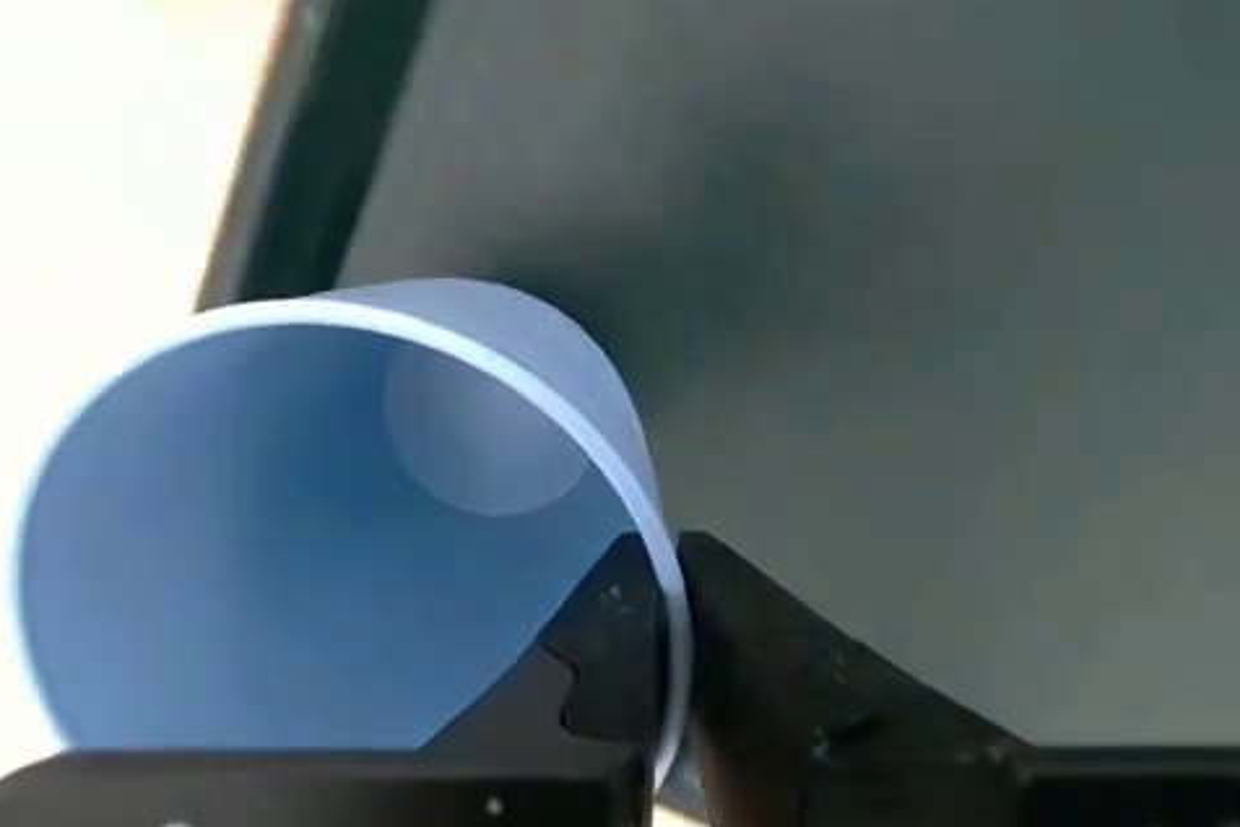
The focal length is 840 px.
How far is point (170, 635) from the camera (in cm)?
11.6
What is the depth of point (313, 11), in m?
0.184
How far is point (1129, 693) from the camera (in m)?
0.207
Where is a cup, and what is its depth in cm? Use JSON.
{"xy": [334, 498], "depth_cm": 15.8}
